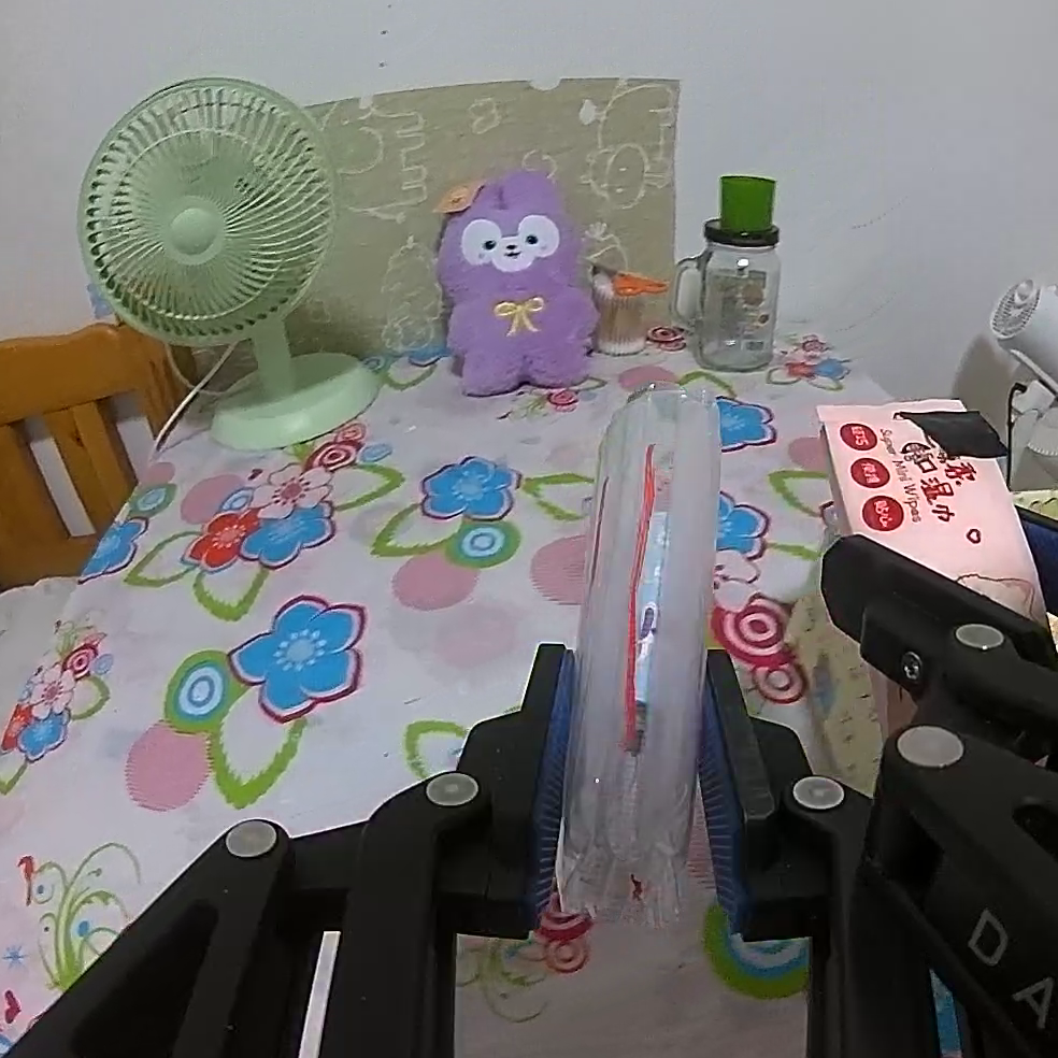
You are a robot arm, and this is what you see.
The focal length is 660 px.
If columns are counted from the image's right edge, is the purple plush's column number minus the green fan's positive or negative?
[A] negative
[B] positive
[A] negative

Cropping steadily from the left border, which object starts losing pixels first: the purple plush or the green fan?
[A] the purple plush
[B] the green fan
[B] the green fan

